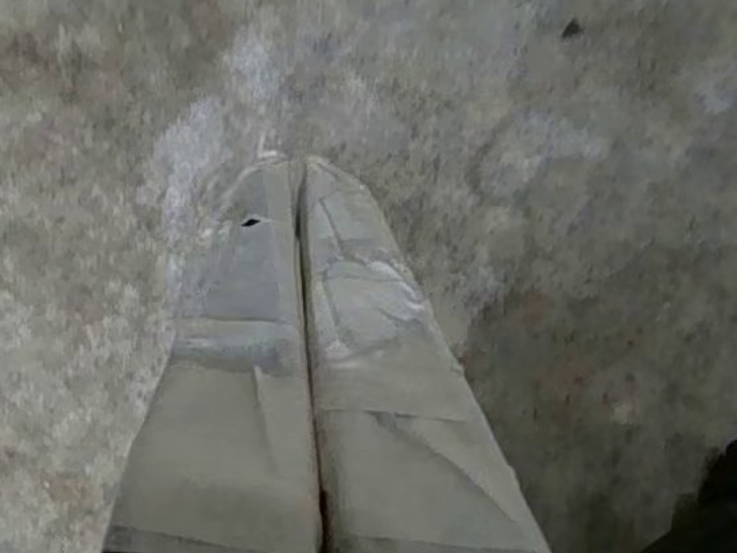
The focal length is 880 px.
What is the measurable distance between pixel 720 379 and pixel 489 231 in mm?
176

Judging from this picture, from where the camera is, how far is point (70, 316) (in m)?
0.539

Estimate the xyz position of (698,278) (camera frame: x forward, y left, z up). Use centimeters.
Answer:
(60.1, -20.5, 0.0)

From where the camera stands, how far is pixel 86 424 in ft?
1.792

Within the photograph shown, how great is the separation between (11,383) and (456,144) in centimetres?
32.5

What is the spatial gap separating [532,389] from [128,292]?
0.267m

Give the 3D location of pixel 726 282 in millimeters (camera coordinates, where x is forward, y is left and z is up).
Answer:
(604, -223, -3)

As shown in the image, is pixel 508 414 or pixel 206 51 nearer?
pixel 206 51

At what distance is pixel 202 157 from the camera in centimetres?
54.5

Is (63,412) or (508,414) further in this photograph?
(508,414)

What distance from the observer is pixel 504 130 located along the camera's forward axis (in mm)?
574

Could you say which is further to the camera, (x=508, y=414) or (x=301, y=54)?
(x=508, y=414)

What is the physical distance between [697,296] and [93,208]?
0.391 meters

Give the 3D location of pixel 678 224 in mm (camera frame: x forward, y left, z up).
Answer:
(596, -192, 34)

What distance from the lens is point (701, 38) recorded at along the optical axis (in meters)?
0.589

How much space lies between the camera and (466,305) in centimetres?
57.9

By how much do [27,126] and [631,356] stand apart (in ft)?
1.362

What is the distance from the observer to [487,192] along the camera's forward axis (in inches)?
22.66

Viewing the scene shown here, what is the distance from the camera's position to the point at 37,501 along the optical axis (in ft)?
1.787

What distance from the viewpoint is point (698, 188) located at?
59.7cm

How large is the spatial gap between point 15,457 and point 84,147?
20.7cm
